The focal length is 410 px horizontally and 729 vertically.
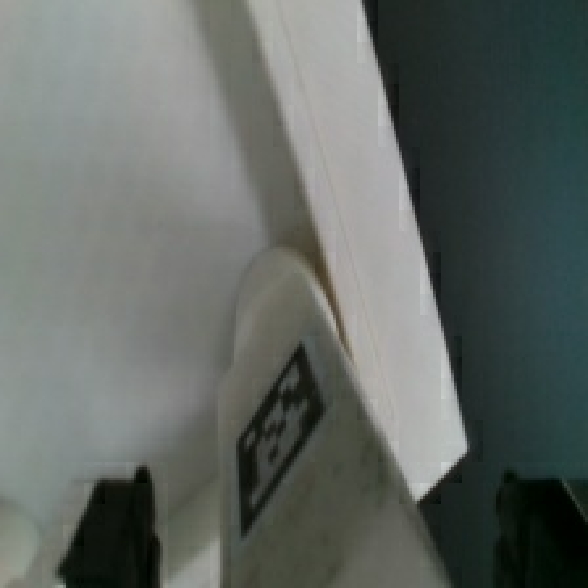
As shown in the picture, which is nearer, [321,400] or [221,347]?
[321,400]

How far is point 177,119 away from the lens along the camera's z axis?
138 millimetres

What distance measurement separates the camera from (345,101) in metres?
0.117

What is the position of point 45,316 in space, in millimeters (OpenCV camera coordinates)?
(-87, 5, 143)

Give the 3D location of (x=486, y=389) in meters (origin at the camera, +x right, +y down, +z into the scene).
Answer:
(0.077, 0.023, 0.170)

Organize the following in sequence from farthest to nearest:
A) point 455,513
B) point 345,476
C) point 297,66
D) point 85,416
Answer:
point 455,513, point 85,416, point 297,66, point 345,476

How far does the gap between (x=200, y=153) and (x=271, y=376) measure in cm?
6.4

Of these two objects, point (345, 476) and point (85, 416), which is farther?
point (85, 416)

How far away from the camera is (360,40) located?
0.115m

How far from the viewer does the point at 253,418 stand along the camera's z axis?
0.094 m

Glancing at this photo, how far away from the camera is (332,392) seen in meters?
0.078

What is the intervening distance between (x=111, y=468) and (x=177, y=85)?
0.082 meters

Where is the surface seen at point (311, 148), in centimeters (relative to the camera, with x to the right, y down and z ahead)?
(0.4, -2.3, 11.8)

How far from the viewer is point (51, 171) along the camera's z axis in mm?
136

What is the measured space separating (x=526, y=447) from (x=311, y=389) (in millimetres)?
135

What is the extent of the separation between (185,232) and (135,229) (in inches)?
0.65

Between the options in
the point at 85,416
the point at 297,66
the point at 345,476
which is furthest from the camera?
the point at 85,416

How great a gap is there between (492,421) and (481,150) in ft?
0.207

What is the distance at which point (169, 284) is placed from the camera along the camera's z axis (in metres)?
0.146

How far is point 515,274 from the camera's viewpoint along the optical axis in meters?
0.164

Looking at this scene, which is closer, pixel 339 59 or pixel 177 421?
pixel 339 59

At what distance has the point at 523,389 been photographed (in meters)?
0.172

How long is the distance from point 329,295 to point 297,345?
0.125 feet
